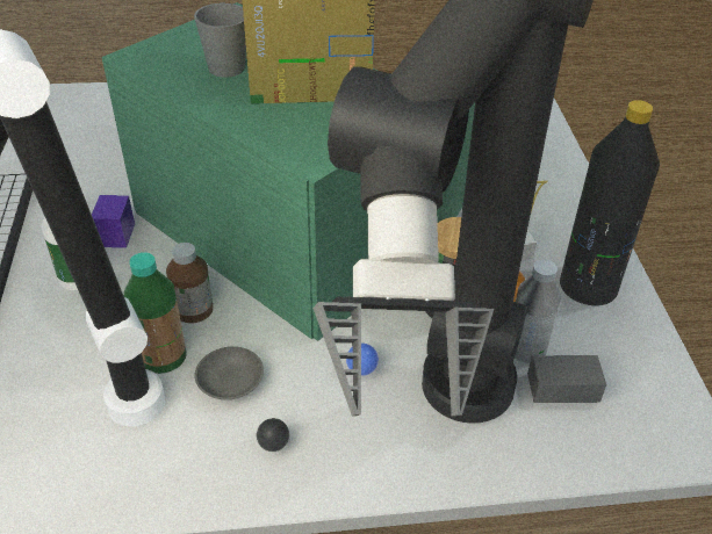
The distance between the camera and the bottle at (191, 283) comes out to 110.2 cm.
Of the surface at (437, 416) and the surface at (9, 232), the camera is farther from the surface at (9, 232).
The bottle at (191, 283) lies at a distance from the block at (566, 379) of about 50.8 cm.
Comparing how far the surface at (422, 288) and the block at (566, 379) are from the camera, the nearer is the surface at (422, 288).
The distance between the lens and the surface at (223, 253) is 118.6 cm.
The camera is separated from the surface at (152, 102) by 110.6 cm.
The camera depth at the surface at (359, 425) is 102.7 cm.
